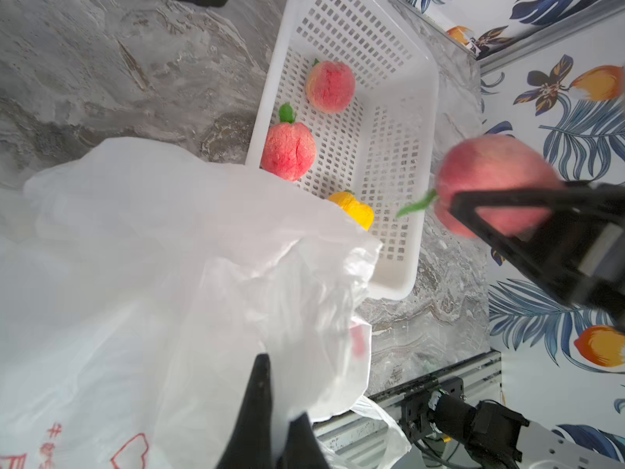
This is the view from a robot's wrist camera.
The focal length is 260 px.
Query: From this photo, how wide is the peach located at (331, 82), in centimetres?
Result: Approximately 7.0 centimetres
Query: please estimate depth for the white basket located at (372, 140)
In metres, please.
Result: Approximately 0.469 metres
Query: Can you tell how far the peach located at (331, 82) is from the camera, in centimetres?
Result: Approximately 36.0 centimetres
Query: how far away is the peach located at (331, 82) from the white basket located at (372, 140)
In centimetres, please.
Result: Approximately 15.2 centimetres
